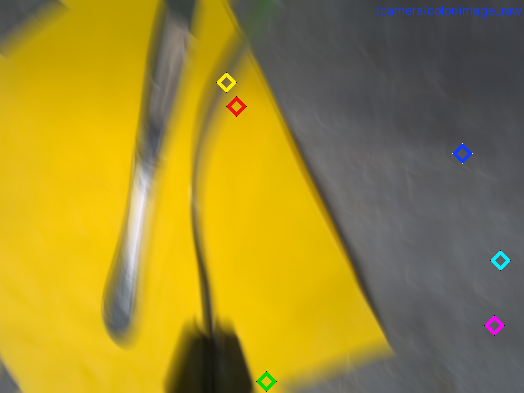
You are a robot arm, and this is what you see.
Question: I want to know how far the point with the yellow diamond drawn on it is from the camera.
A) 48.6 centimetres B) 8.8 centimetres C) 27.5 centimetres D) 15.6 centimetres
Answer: D

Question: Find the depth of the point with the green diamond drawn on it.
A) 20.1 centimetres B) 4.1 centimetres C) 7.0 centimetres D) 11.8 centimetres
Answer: A

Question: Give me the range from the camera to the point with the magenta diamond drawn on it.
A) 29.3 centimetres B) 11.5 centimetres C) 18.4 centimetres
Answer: C

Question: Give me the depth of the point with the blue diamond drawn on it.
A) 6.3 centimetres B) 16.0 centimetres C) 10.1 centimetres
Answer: B

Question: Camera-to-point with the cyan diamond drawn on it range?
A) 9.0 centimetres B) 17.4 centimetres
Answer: B

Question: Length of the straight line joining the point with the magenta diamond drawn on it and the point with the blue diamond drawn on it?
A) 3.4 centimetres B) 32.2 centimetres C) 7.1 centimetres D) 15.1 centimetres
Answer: C

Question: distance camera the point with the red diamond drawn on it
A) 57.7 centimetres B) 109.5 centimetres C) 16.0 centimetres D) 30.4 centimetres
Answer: C

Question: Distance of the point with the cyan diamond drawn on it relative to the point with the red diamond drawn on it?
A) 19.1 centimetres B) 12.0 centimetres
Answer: B

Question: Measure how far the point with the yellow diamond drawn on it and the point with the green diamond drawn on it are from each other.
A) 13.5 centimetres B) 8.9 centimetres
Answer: A

